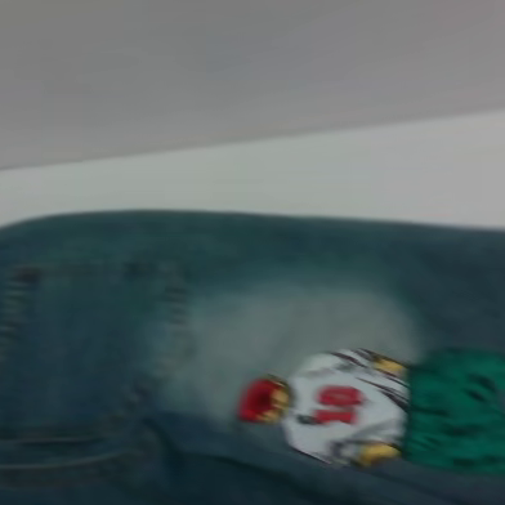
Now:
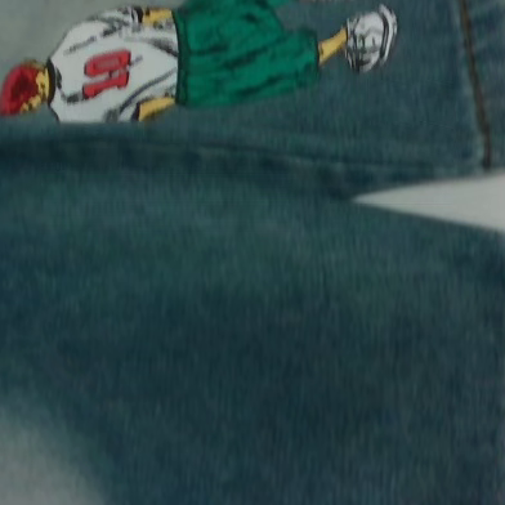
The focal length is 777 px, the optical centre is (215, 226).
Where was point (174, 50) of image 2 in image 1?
[402, 403]
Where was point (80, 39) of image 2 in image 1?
[318, 367]
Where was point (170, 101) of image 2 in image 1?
[395, 451]
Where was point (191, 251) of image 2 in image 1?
out of view
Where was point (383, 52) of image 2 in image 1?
out of view
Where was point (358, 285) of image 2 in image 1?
out of view
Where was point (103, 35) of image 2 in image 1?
[340, 370]
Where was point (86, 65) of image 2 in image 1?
[321, 392]
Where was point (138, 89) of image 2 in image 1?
[365, 429]
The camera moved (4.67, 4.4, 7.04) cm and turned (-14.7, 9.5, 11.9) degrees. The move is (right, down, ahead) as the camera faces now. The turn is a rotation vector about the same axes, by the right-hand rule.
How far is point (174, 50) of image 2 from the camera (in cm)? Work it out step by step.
Match in image 1: (402, 403)
Lens distortion: small
Corrected for the turn = (402, 403) rotated by (14.7, -9.5, -11.9) degrees = (278, 172)
Shift in y = 172 − 50 = 122 px
Pixels from centre = 172 − 226 = -54 px
Depth = (focal length × move down − pixels from centre × move ahead) ÷ shift = (777 × 4.4 − (-54) × 7.04) ÷ 122 = (3418.8 − (-380.16)) ÷ 122 = 3798.96 ÷ 122 = 31.1 cm
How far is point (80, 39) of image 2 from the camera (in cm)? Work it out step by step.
Match in image 1: (318, 367)
Lens distortion: small
Corrected for the turn = (318, 367) rotated by (14.7, -9.5, -11.9) degrees = (194, 156)
Shift in y = 156 − 39 = 117 px
Pixels from centre = 156 − 226 = -70 px
Depth = (focal length × move down − pixels from centre × move ahead) ÷ shift = (777 × 4.4 − (-70) × 7.04) ÷ 117 = (3418.8 − (-492.8)) ÷ 117 = 3911.6 ÷ 117 = 33.4 cm
